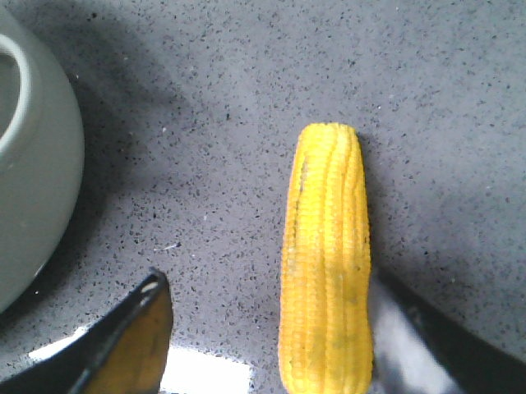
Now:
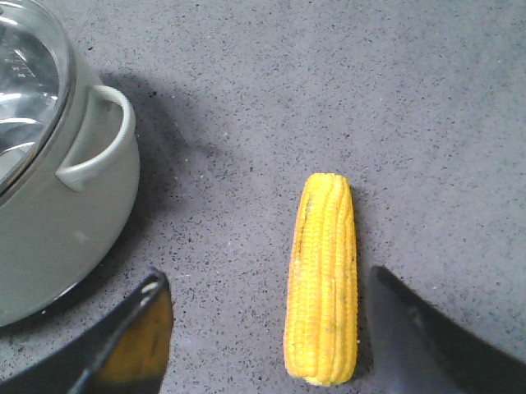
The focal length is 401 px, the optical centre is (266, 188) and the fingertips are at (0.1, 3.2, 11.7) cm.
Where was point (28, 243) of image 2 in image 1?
out of view
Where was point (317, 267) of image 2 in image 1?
[319, 259]
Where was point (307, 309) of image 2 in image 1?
[307, 317]
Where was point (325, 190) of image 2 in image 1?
[327, 148]
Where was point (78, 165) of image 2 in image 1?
out of view
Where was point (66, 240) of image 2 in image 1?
out of view
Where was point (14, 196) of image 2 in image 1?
out of view
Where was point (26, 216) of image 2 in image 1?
out of view
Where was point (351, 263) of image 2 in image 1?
[363, 247]
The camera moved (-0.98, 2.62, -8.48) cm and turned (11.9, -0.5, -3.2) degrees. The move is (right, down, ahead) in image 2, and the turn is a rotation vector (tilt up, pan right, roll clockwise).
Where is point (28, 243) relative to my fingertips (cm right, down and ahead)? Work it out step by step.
Match in image 1: out of view, so can't triangulate
Depth ≈ 25.2 cm
Right of the camera ≈ -14.8 cm
Down from the camera ≈ 3.4 cm
Offset = (right, down, depth) - fingertips = (-14.8, 3.4, 25.2) - (0.1, 3.2, 11.7) = (-14.9, 0.2, 13.5) cm
If I closed now, would that point be between the fingertips? no
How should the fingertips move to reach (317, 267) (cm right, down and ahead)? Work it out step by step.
Match in image 1: (319, 259)
Lens distortion: small
With the camera's turn undone = (319, 259) rotated by (-11.9, 0.5, 3.2) degrees = (319, 353)
Shift in y = 353 - 267 = 86 px
Pixels from centre = 353 - 188 = 165 px
Depth = (focal length · move down - pixels from centre · move ahead) / shift = (401 · 2.62 - 165 · (-8.48)) / 86 = (1050.62 - (-1399.2)) / 86 = 2449.82 / 86 = 28.5 cm
Right of the camera = (x - centre x) · depth / focal length = (317 - 266) · 28.5 / 401 = 3.6 cm
Down from the camera = (y - centre y) · depth / focal length = (267 - 188) · 28.5 / 401 = 5.6 cm
Offset = (right, down, depth) - fingertips = (3.6, 5.6, 28.5) - (0.1, 3.2, 11.7) = (3.5, 2.4, 16.8) cm
If I closed now, would that point be between the fingertips? no
